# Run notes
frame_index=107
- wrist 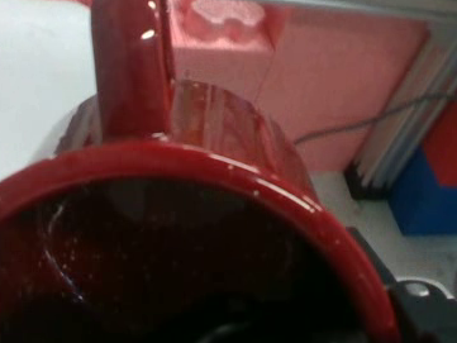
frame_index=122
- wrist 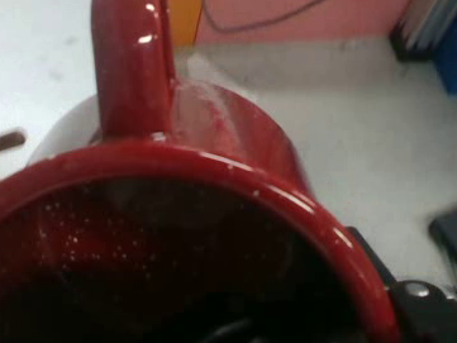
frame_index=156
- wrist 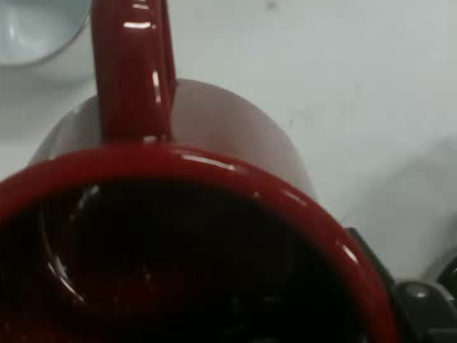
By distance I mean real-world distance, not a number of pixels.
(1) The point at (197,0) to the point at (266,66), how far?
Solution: Roughly 0.057 metres
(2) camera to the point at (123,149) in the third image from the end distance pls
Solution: Roughly 0.121 metres
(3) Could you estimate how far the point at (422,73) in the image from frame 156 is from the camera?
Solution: Roughly 0.433 metres
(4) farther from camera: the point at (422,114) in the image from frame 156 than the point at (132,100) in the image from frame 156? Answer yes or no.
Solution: Yes
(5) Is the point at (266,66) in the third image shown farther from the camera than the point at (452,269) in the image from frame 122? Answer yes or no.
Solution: No
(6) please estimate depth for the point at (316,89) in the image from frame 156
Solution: Roughly 0.441 metres
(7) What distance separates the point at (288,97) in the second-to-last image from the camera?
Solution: Roughly 1.417 metres
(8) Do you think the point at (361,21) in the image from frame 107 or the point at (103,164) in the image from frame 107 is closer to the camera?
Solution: The point at (103,164) in the image from frame 107
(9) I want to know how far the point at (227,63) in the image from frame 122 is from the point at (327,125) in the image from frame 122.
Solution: Roughly 0.220 metres
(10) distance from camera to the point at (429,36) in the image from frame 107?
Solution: Roughly 1.232 metres
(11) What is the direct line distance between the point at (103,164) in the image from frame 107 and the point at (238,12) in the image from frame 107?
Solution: Roughly 1.076 metres
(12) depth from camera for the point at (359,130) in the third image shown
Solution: Roughly 0.437 metres
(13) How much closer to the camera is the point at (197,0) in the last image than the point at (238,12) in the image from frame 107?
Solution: 0.717 metres
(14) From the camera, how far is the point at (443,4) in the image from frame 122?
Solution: Roughly 1.370 metres
